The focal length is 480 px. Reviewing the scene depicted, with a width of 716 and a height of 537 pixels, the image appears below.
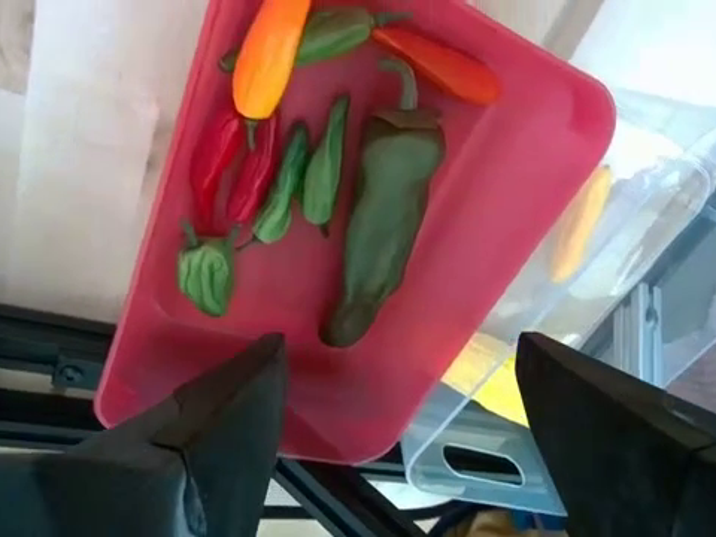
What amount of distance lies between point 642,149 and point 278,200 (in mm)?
181

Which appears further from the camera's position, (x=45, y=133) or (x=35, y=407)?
(x=35, y=407)

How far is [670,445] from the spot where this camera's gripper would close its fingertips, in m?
0.057

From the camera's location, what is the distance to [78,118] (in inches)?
7.15

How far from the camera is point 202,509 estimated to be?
6.3 cm

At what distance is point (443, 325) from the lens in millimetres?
204

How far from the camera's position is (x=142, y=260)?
0.478ft

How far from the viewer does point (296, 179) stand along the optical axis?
0.200m

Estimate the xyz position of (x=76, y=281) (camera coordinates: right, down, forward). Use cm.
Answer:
(-12.8, 0.6, 21.8)

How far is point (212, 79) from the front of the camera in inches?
6.99

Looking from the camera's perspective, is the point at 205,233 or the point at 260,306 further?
the point at 260,306

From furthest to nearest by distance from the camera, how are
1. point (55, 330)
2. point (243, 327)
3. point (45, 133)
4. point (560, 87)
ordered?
point (243, 327) → point (55, 330) → point (45, 133) → point (560, 87)

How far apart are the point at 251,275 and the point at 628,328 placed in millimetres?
225

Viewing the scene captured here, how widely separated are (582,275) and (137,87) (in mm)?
243

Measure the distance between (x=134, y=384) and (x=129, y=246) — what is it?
61 mm

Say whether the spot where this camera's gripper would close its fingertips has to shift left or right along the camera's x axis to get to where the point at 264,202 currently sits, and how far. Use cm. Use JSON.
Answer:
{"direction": "left", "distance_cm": 4.9}

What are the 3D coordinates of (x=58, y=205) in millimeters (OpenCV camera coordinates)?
(-123, -26, 198)

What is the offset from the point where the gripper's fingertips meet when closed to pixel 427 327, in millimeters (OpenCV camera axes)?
(20, 6, 103)

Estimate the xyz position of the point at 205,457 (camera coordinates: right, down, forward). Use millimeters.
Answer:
(-20, 25, 64)

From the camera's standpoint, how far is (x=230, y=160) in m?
0.190

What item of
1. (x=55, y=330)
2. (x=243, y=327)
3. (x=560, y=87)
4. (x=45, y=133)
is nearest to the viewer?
(x=560, y=87)

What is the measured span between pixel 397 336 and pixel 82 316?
0.494 ft

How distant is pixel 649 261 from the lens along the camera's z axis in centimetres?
28.2

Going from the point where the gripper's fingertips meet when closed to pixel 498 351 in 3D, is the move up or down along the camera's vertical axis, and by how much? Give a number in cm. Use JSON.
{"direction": "down", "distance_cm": 2.3}

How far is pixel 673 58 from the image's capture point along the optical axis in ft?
0.706

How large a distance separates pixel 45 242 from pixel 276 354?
164mm

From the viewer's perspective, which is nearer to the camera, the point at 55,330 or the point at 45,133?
the point at 45,133
